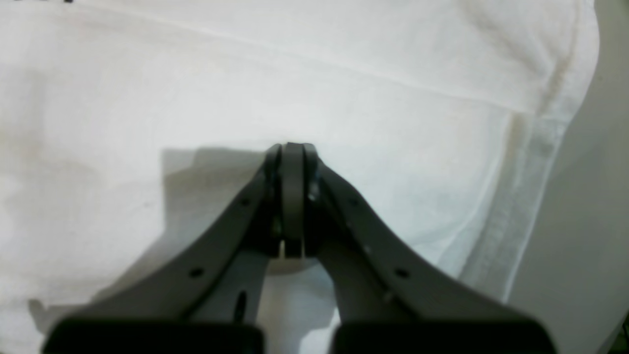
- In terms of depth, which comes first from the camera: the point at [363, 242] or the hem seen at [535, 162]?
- The point at [363, 242]
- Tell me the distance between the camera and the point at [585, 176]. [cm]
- 16.0cm
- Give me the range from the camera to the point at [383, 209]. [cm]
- 14.4cm
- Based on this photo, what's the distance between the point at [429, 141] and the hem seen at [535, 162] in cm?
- 7.0cm
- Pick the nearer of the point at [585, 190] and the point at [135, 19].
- The point at [135, 19]
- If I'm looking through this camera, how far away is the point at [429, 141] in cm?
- 14.2cm
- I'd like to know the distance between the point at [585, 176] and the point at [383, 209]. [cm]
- 12.9cm
